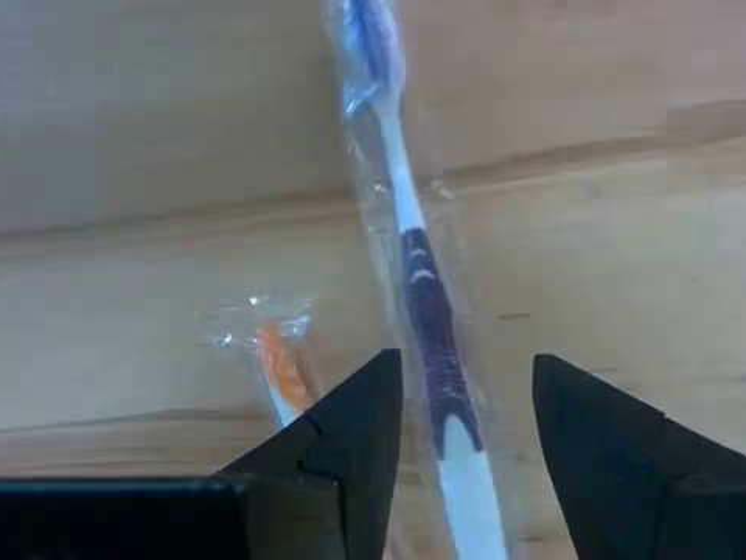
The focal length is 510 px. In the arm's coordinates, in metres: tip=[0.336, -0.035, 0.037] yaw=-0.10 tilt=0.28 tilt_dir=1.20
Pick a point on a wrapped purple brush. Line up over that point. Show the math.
Wrapped purple brush: pixel (421, 304)
Going straight down, the gripper lands at: (452, 346)
Offset right in the picture: about -0.008 m
Offset up in the picture: about 0.012 m
Picture right, in the arm's axes = (cos(yaw), sin(yaw)) = (cos(-0.10), sin(-0.10)) = (0.995, -0.100)
Picture up, in the arm's axes = (-sin(yaw), cos(yaw)) = (0.100, 0.995)
Move = offset right * picture right + offset up * picture up = -0.008 * (0.995, -0.100) + 0.012 * (0.100, 0.995) = (-0.007, 0.013) m
Target = tip + move = (0.336, -0.035) + (-0.007, 0.013) = (0.329, -0.022) m
Length of the move = sqrt((-0.007)^2 + 0.013^2) = 0.015 m
Lined up already (within 0.02 m)? 0.015 < 0.02, so yes
